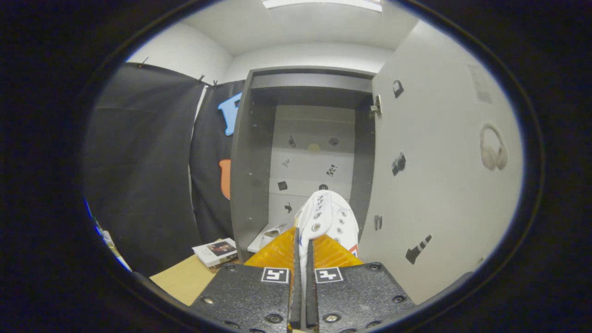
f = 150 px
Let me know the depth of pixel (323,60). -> ~1.135 meters
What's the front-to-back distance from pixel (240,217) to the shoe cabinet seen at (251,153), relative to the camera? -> ~0.063 meters
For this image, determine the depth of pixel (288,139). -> ~0.631 meters
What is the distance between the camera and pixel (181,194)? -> ~0.796 meters
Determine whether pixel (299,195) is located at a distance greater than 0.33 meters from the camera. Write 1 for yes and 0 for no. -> 1
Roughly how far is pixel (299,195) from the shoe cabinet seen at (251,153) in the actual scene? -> ~0.290 meters
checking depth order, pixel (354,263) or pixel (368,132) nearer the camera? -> pixel (354,263)
